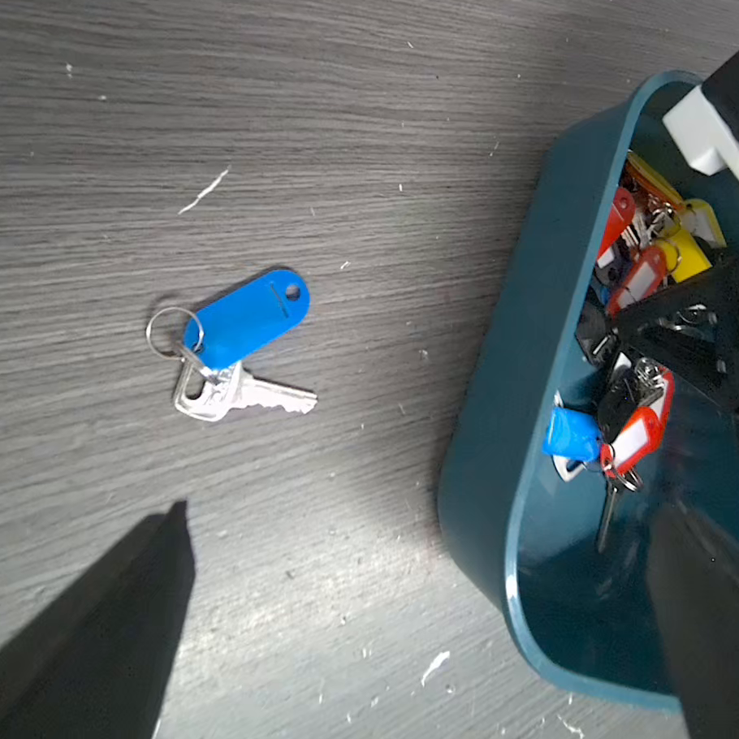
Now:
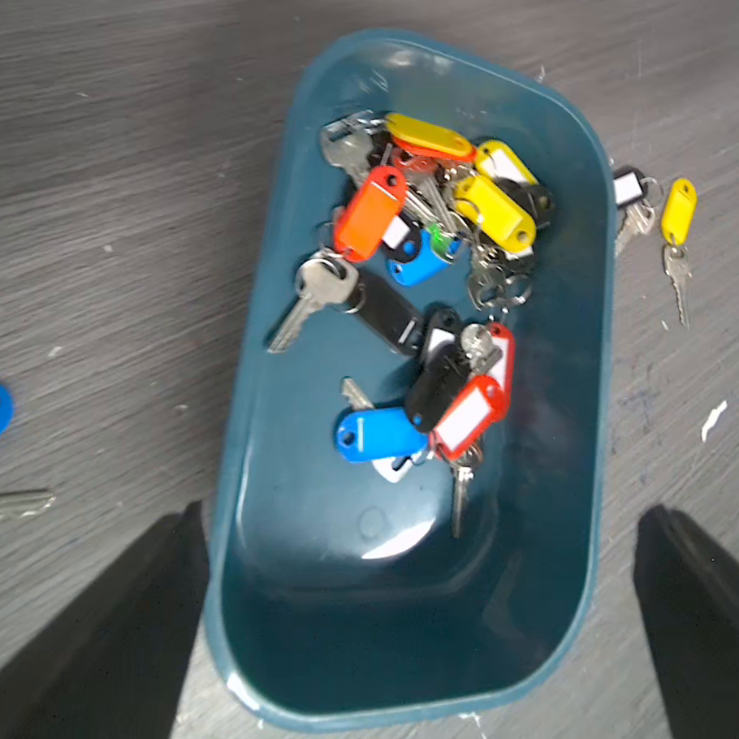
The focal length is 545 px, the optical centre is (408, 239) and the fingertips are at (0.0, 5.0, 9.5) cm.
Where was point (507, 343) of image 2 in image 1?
[668, 385]
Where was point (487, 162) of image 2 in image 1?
[689, 215]
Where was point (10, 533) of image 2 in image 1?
[277, 424]
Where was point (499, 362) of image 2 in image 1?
[660, 400]
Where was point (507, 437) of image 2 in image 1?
[656, 472]
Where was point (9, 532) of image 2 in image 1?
[276, 422]
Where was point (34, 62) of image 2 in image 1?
[382, 2]
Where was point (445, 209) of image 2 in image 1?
[645, 243]
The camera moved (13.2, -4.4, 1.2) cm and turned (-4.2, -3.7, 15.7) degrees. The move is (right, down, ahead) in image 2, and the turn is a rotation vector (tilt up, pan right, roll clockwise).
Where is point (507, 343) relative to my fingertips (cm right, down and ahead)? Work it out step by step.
In image 1: (668, 385)
Lens distortion: small
With the camera's turn undone = (668, 385) rotated by (4.2, 3.7, -15.7) degrees = (734, 266)
Shift in x = 734 - 507 = 227 px
Pixels from centre = 734 - 408 = 326 px
Depth = (focal length * move right - pixels from centre * move ahead) / shift = (545 * 13.2 - 326 * 1.2) / 227 = (7194 - 391.2) / 227 = 6802.8 / 227 = 30.0 cm
Right of the camera ≈ 5.5 cm
Down from the camera ≈ 5.4 cm
Offset = (right, down, depth) - fingertips = (5.5, 5.4, 30.0) - (0.0, 5.0, 9.5) = (5.5, 0.4, 20.5) cm
Would closing now pinch that exact spot? no
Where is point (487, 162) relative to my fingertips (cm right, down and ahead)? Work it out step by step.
In image 1: (689, 215)
Lens distortion: small
With the camera's turn undone = (689, 215) rotated by (4.2, 3.7, -15.7) degrees = (715, 90)
Shift in x = 715 - 487 = 228 px
Pixels from centre = 715 - 408 = 307 px
Depth = (focal length * move right - pixels from centre * move ahead) / shift = (545 * 13.2 - 307 * 1.2) / 228 = (7194 - 368.4) / 228 = 6825.6 / 228 = 29.9 cm
Right of the camera ≈ 4.3 cm
Down from the camera ≈ -4.0 cm
Offset = (right, down, depth) - fingertips = (4.3, -4.0, 29.9) - (0.0, 5.0, 9.5) = (4.3, -9.0, 20.4) cm
Would closing now pinch that exact spot? no
